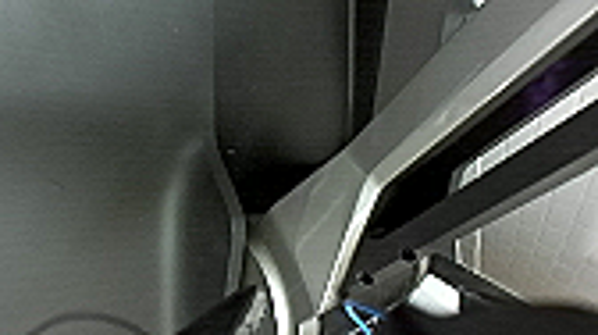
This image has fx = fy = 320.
### For this image, determine the depth of point [158, 304]. I need it in centimeters. Digits only.
23.4

### Distance between point [517, 40] and point [158, 304] please
I need it in centimeters. Digits only.
26.5

### the depth at point [122, 112] (centimeters)? Digits only.
18.9

### Estimate how far from the lens point [428, 222] is. I need it in centimeters. Digits only.
16.5

